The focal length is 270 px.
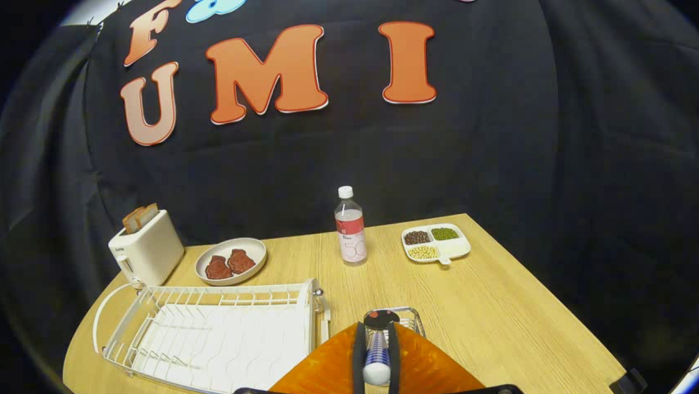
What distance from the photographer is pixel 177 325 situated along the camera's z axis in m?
0.396

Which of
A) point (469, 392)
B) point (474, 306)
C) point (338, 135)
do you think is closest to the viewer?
point (469, 392)

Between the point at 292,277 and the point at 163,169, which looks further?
the point at 163,169

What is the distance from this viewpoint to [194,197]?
77.3 centimetres

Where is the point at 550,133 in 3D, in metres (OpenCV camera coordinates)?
(0.627, -0.249, 0.662)

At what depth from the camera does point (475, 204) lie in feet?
2.605

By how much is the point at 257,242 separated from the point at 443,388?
655 mm

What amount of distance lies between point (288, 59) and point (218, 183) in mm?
458

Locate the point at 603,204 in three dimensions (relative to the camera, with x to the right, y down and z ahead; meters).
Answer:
(0.733, 0.005, 0.525)

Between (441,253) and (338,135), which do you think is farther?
(338,135)

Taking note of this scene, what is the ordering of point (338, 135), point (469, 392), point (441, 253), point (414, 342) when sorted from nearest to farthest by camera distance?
point (469, 392) → point (414, 342) → point (441, 253) → point (338, 135)

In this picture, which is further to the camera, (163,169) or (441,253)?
(163,169)

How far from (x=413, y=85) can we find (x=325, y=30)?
305 millimetres

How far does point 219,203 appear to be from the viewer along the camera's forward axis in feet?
2.568

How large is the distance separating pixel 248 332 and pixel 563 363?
50.2cm

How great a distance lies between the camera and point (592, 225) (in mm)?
577

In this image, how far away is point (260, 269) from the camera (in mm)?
588

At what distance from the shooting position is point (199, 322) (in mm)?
410

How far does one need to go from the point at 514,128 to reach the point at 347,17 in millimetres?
614

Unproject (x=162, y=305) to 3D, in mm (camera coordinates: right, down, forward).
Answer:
(-428, 262, 452)

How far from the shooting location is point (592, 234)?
577 mm

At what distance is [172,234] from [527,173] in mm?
1082

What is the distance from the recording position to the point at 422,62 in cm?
64.9
